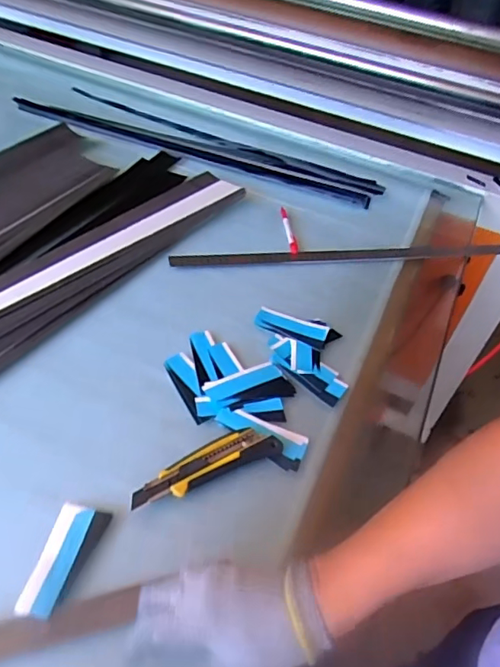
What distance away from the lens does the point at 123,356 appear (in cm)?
66.1

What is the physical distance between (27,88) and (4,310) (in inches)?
42.72

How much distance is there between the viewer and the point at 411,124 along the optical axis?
3.609 feet

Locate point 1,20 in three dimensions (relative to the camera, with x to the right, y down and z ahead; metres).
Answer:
(-0.682, -0.856, 1.446)

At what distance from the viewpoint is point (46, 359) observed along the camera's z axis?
632 millimetres

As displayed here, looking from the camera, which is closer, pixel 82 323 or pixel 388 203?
pixel 82 323

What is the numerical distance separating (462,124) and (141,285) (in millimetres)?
748

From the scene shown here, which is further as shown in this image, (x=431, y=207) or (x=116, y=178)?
(x=431, y=207)

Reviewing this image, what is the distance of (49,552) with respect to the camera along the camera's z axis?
1.555 ft

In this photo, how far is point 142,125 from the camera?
113.1 cm

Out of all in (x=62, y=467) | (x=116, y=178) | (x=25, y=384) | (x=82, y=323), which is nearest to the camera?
(x=62, y=467)

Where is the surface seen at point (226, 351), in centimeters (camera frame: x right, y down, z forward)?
(-3.0, 2.3, 67.3)

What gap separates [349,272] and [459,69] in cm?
54.3

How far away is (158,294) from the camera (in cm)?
74.1

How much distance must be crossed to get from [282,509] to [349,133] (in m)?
0.936

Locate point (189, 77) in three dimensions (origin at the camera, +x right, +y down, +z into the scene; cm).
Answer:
(-14.8, -62.3, 128.5)

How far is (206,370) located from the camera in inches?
25.73

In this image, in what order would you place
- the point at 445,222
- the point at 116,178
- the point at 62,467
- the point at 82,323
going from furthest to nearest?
the point at 445,222 → the point at 116,178 → the point at 82,323 → the point at 62,467

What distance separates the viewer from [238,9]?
115.2 centimetres

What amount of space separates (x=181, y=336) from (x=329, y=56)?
0.738m

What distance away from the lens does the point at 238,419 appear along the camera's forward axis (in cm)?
59.9

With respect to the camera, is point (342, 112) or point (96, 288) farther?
point (342, 112)

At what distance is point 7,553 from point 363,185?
866 millimetres
